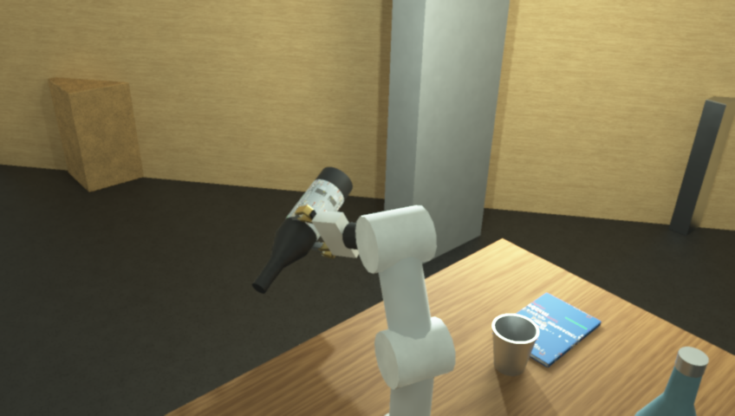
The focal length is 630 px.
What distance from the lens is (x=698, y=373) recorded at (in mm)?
676

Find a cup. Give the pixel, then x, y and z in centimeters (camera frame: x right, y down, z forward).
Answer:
(510, 352), at (23.6, 23.8, 104.5)

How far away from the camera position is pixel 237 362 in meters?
2.426

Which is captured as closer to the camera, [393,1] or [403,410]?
[403,410]

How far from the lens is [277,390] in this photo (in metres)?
1.036

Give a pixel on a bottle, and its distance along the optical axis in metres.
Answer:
(302,232), 1.224 metres

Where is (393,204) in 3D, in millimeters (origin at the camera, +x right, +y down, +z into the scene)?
(122, -14, 2926)

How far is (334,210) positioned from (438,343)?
526mm

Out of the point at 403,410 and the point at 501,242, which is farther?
the point at 501,242

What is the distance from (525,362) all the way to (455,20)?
1806 mm

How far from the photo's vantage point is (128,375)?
2.352 meters

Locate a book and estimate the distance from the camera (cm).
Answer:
[556, 328], 117.8 cm

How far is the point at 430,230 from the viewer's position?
817 millimetres

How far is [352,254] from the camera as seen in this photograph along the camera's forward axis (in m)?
1.206

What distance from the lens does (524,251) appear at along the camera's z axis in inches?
56.25

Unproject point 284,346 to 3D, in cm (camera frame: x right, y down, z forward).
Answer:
(-32.8, 54.8, 251.5)

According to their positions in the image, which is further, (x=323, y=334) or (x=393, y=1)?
(x=393, y=1)

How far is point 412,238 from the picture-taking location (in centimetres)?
80.7

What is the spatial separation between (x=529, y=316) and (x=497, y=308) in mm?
65

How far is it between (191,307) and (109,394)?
54.0 cm
